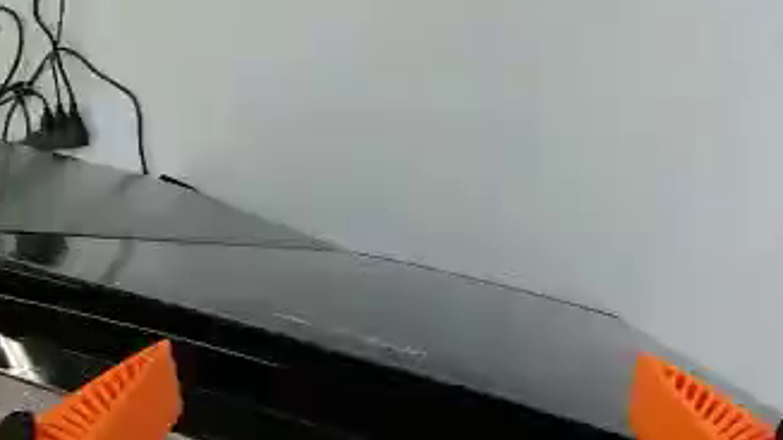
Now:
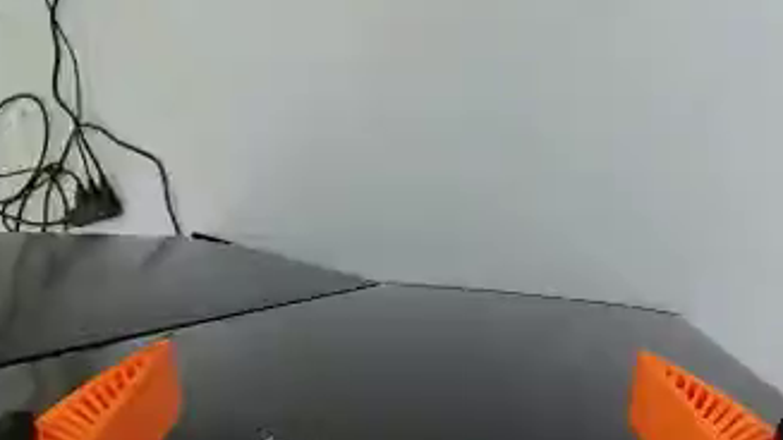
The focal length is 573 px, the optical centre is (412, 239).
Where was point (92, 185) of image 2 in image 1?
[60, 111]
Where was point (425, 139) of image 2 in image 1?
[409, 119]
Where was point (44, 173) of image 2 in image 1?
[10, 91]
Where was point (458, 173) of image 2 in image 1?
[436, 156]
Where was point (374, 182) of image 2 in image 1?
[353, 153]
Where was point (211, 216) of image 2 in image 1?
[182, 161]
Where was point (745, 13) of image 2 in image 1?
[723, 51]
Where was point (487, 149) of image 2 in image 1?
[467, 138]
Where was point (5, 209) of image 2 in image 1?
out of view
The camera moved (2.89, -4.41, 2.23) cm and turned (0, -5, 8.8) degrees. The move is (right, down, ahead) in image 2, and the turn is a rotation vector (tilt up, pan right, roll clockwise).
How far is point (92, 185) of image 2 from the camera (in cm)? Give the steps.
In image 1: (60, 111)
Lens distortion: small
With the camera's turn undone = (60, 111) rotated by (0, 5, -8.8) degrees = (111, 166)
Shift in x = 111 − 92 = 19 px
Pixels from centre = 111 − 412 = -301 px
Depth = (focal length × move right − pixels from centre × move ahead) / shift = (573 × 2.89 − (-301) × 2.23) / 19 = (1655.97 − (-671.23)) / 19 = 2327.2 / 19 = 122.5 cm
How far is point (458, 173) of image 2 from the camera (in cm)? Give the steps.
In image 1: (436, 156)
Lens distortion: small
With the camera's turn undone = (436, 156) rotated by (0, 5, -8.8) degrees = (473, 149)
Shift in y = 149 − 173 = -24 px
Pixels from centre = 149 − 239 = -90 px
Depth = (focal length × move down − pixels from centre × move ahead) / shift = (573 × (-4.41) − (-90) × 2.23) / (-24) = (-2526.93 − (-200.7)) / (-24) = -2326.23 / (-24) = 96.9 cm
